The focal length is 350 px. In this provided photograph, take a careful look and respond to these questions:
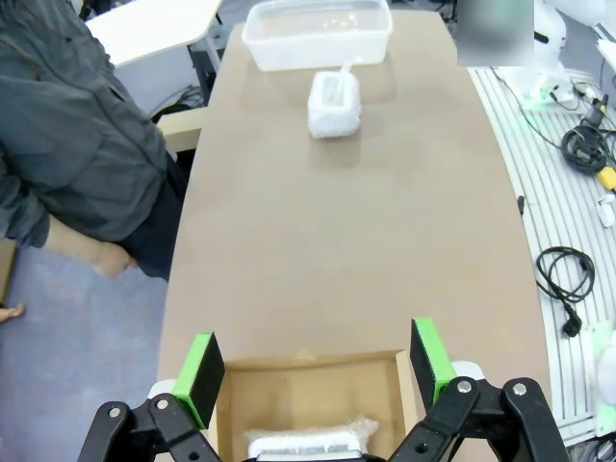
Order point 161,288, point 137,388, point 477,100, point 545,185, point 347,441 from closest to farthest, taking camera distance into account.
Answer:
point 347,441, point 477,100, point 545,185, point 137,388, point 161,288

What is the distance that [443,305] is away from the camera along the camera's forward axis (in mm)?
482

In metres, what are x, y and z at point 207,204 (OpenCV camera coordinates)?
(-0.186, -0.057, 0.610)

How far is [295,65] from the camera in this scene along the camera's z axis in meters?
0.732

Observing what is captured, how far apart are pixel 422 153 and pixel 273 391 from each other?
47.1cm

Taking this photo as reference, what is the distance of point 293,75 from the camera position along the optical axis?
2.425ft

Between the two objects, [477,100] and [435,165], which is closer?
[435,165]

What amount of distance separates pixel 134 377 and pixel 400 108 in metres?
1.542

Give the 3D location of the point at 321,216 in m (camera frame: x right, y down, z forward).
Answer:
(0.018, -0.033, 0.571)

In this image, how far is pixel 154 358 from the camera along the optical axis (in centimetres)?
142.2

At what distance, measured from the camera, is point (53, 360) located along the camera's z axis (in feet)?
4.799

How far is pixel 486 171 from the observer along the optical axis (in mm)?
573

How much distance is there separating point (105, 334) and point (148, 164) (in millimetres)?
1232

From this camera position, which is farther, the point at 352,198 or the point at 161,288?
the point at 161,288

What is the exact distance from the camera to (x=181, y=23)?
0.948 m

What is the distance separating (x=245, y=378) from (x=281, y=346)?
0.231ft

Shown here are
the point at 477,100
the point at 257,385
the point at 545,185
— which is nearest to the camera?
the point at 257,385

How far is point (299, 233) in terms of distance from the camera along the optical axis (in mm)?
563

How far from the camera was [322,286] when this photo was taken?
0.519 meters

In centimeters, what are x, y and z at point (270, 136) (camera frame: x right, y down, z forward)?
(-7.8, -19.6, 66.2)

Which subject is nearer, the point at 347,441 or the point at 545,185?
the point at 347,441

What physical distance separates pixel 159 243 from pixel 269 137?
39.8 centimetres

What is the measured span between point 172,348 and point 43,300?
5.861ft
